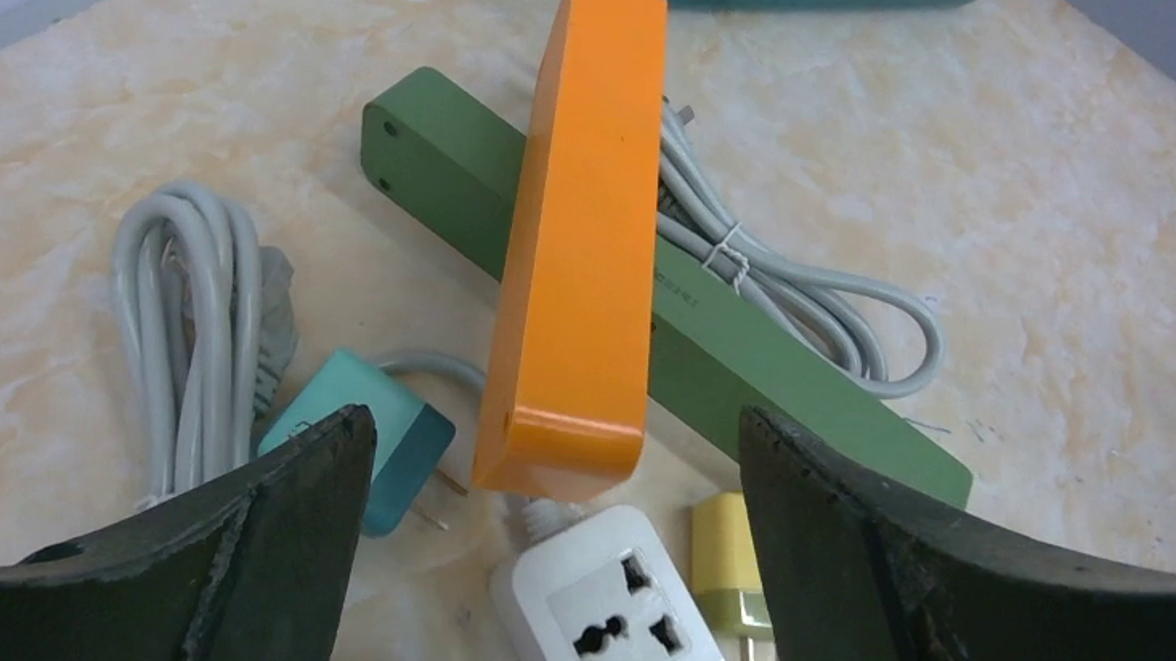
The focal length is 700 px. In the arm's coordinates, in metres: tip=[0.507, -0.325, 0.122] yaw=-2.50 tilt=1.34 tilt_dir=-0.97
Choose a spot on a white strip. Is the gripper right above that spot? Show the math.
White strip: at (616, 615)
Spot straight below the gripper: (551, 428)
Gap right in the image ≈ 0.033 m
Gap up in the image ≈ -0.031 m
Image right, in the arm's axes = (cos(yaw), sin(yaw)) = (cos(-2.50), sin(-2.50)) = (-0.801, -0.598)
Image up, in the arm's axes = (-sin(yaw), cos(yaw)) = (0.598, -0.801)
Move = gap right × image right + gap up × image up = 0.033 × (-0.801, -0.598) + (-0.031) × (0.598, -0.801) = (-0.045, 0.005) m
New position = tip + move = (0.507, -0.325) + (-0.045, 0.005) = (0.462, -0.320) m
Length of the move = √((-0.045)² + 0.005²) = 0.045 m
Lined up (within 0.02 m)? 0.045 ≥ 0.02, so no
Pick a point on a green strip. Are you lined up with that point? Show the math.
Green strip: at (761, 385)
Spot straight below the gripper: (551, 428)
Gap right in the image ≈ 0.080 m
Gap up in the image ≈ 0.038 m
Image right, in the arm's axes = (cos(yaw), sin(yaw)) = (cos(-2.50), sin(-2.50)) = (-0.801, -0.598)
Image up, in the arm's axes = (-sin(yaw), cos(yaw)) = (0.598, -0.801)
Move = gap right × image right + gap up × image up = 0.080 × (-0.801, -0.598) + 0.038 × (0.598, -0.801) = (-0.041, -0.078) m
New position = tip + move = (0.507, -0.325) + (-0.041, -0.078) = (0.466, -0.403) m
Length of the move = √((-0.041)² + (-0.078)²) = 0.088 m
Lined up (within 0.02 m)? 0.088 ≥ 0.02, so no
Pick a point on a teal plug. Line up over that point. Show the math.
Teal plug: at (395, 413)
Spot straight below the gripper: (551, 428)
Gap right in the image ≈ -0.036 m
Gap up in the image ≈ 0.023 m
Image right, in the arm's axes = (cos(yaw), sin(yaw)) = (cos(-2.50), sin(-2.50)) = (-0.801, -0.598)
Image up, in the arm's axes = (-sin(yaw), cos(yaw)) = (0.598, -0.801)
Move = gap right × image right + gap up × image up = -0.036 × (-0.801, -0.598) + 0.023 × (0.598, -0.801) = (0.043, 0.003) m
New position = tip + move = (0.507, -0.325) + (0.043, 0.003) = (0.550, -0.322) m
Length of the move = √(0.043² + 0.003²) = 0.043 m
Lined up already (within 0.02 m)? 0.043 ≥ 0.02, so no
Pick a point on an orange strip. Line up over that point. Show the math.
Orange strip: at (584, 257)
Spot straight below the gripper: (551, 428)
Gap right in the image ≈ 0.007 m
Gap up in the image ≈ 0.043 m
Image right, in the arm's axes = (cos(yaw), sin(yaw)) = (cos(-2.50), sin(-2.50)) = (-0.801, -0.598)
Image up, in the arm's axes = (-sin(yaw), cos(yaw)) = (0.598, -0.801)
Move = gap right × image right + gap up × image up = 0.007 × (-0.801, -0.598) + 0.043 × (0.598, -0.801) = (0.020, -0.039) m
New position = tip + move = (0.507, -0.325) + (0.020, -0.039) = (0.527, -0.364) m
Length of the move = √(0.020² + (-0.039)²) = 0.044 m
Lined up already (within 0.02 m)? 0.044 ≥ 0.02, so no
